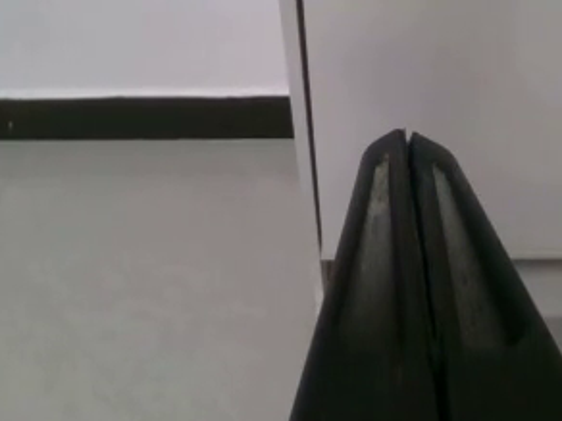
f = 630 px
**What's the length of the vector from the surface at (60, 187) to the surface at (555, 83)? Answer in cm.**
45.1cm

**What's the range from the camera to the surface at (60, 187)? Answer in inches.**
23.2in

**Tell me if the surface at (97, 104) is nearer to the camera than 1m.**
Yes

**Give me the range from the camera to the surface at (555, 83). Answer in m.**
0.278m

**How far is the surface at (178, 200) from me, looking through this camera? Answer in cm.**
57.2cm

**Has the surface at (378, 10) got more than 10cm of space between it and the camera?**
Yes

